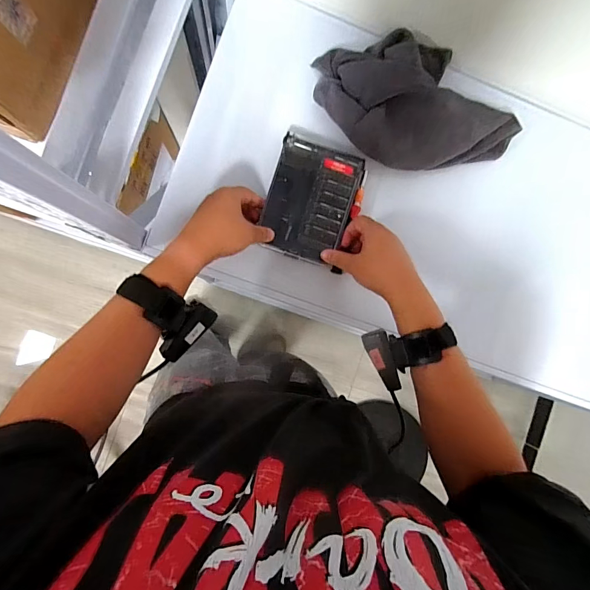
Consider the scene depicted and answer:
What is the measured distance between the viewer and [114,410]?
0.334 meters

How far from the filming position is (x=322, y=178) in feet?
1.593

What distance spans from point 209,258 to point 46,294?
4.133ft

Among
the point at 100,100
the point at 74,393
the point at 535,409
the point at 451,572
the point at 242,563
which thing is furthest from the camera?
the point at 535,409

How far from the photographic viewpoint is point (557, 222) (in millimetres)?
895

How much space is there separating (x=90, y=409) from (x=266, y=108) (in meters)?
0.430

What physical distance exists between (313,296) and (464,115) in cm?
31.5

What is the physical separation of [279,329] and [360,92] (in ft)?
3.286

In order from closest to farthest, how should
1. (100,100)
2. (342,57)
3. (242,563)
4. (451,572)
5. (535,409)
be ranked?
1. (242,563)
2. (451,572)
3. (100,100)
4. (342,57)
5. (535,409)

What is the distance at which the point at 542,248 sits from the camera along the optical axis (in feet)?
3.055

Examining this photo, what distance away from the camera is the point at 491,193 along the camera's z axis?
3.166ft

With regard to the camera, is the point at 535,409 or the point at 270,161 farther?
the point at 535,409

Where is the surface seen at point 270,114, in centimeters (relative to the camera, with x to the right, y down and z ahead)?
(-3.4, -25.1, 51.0)

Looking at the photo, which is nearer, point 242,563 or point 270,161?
point 242,563

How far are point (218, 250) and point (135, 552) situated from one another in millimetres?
267

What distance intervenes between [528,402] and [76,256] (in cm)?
184.6

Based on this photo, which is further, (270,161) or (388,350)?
(270,161)

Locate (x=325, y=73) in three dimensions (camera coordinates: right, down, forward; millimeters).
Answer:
(41, -304, 505)

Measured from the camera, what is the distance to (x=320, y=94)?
1.588 ft

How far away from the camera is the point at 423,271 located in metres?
1.062

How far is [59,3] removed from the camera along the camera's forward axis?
421 millimetres

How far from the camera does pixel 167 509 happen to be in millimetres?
226

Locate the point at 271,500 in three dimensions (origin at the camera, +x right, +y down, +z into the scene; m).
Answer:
(-0.016, 0.135, 0.236)
